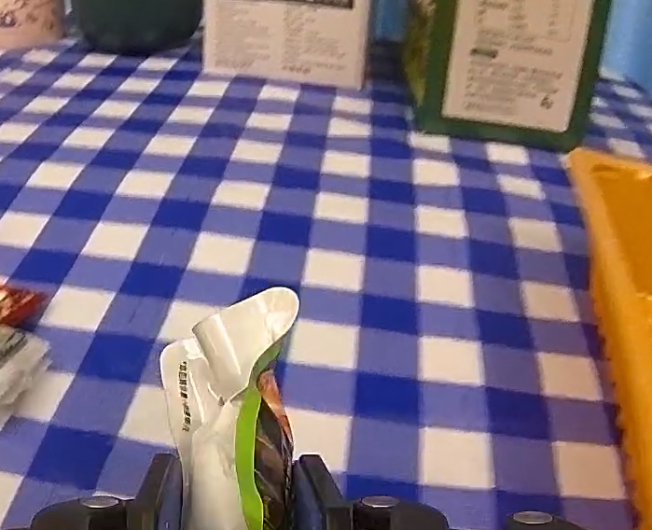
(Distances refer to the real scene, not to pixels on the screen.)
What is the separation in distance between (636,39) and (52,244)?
68.1cm

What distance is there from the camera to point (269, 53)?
0.542 metres

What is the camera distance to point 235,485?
122 millimetres

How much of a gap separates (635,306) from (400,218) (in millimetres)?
170

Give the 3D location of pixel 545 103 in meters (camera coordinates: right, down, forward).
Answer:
(0.155, -0.113, 0.467)

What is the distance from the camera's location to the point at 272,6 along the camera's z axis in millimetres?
521

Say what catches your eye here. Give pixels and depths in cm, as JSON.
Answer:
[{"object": "silver-and-green pouch", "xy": [233, 452], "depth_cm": 12.7}, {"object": "green box", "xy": [518, 4], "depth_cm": 42.9}, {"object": "orange basket", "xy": [611, 256], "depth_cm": 25.9}]

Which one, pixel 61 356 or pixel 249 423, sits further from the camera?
pixel 61 356

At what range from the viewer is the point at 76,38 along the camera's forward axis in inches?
24.45

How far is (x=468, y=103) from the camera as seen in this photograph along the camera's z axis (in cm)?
47.0

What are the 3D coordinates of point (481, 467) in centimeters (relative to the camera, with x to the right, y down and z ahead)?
(5.9, 7.4, 24.9)

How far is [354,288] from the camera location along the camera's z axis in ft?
1.085

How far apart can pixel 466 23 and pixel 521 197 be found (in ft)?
0.399

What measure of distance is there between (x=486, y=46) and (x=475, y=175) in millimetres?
92

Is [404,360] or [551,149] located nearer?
[404,360]

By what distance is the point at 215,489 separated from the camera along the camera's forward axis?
121 millimetres

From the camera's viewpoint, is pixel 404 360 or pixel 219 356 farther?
pixel 404 360

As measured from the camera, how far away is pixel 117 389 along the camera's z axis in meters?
0.260
